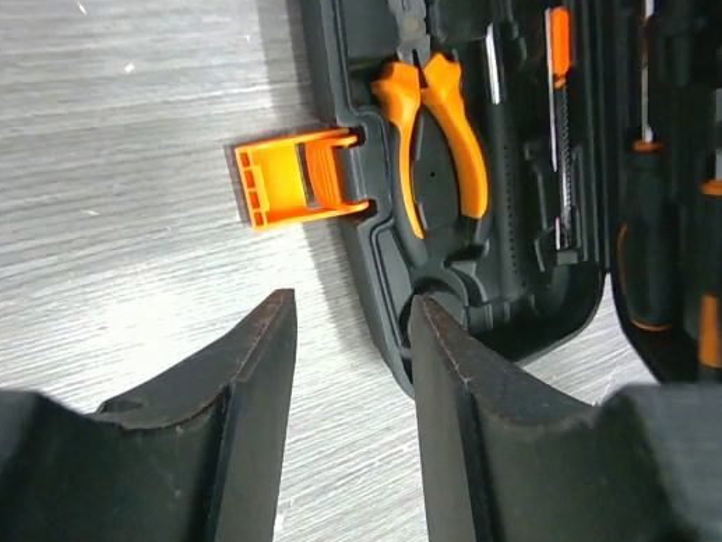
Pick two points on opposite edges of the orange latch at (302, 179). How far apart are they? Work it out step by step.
Physical size ~ 3.6 cm
Opposite edges: (294, 136), (310, 220)
Apparent size = sqrt((310 - 294)**2 + (220 - 136)**2) = 86 px
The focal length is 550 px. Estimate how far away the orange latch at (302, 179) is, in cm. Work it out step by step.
Distance = focal length * physical size / apparent size = 550 * 3.6 / 86 = 23.0 cm
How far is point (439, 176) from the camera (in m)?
0.256
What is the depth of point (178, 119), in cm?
21.7
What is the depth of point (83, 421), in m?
0.041
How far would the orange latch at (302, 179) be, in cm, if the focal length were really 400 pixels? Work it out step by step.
Distance = focal length * physical size / apparent size = 400 * 3.6 / 86 = 16.7 cm
